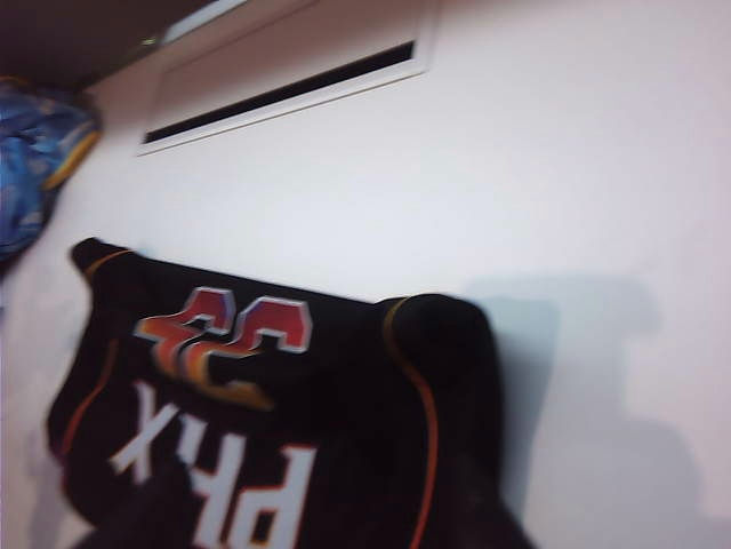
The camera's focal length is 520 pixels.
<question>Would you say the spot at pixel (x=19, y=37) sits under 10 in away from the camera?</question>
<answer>nope</answer>
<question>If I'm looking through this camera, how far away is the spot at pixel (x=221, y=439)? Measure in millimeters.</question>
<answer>340 mm</answer>
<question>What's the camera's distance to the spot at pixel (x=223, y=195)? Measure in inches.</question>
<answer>17.7 in</answer>
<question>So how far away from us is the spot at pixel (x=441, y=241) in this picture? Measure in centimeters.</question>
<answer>29.6 cm</answer>
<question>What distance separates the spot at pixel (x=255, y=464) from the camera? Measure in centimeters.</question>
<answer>31.6 cm</answer>
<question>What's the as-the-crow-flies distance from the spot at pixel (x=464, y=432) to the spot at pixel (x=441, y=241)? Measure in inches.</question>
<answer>4.3 in</answer>
